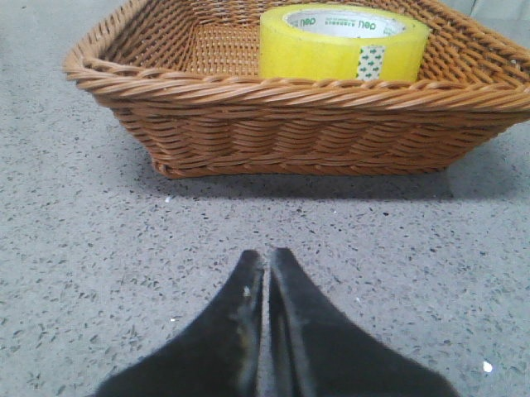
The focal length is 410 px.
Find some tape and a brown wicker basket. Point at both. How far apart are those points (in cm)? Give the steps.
Tape: at (341, 43), depth ≈ 23.4 cm
Brown wicker basket: at (281, 124), depth ≈ 19.3 cm
Offset across the image ≈ 6.3 cm
Depth offset = 23.4 - 19.3 = 4.1 cm
Distance = √(offset across the image² + depth offset²) = √(6.3² + 4.1²) = 7.5 cm
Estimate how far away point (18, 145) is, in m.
0.255
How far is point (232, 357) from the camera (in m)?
0.060
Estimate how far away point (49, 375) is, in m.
0.137
